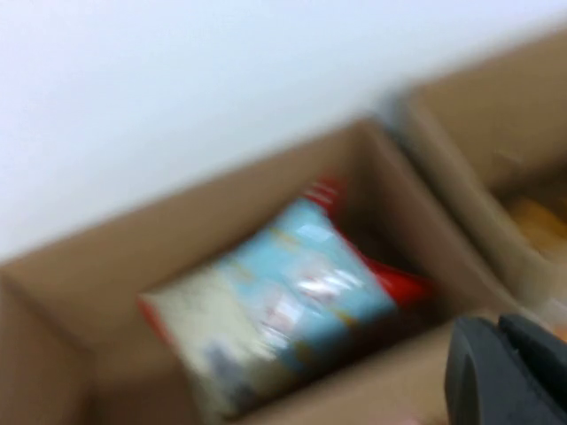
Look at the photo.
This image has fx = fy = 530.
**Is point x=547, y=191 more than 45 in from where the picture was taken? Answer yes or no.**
No

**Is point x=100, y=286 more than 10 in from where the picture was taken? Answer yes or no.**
Yes

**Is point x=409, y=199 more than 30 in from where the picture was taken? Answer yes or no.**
No

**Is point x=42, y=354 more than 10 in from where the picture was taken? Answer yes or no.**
Yes

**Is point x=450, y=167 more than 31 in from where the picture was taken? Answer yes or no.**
No

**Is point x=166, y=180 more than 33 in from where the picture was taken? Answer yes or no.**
No

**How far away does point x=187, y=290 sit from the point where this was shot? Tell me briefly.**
About 16.8 in from the camera.

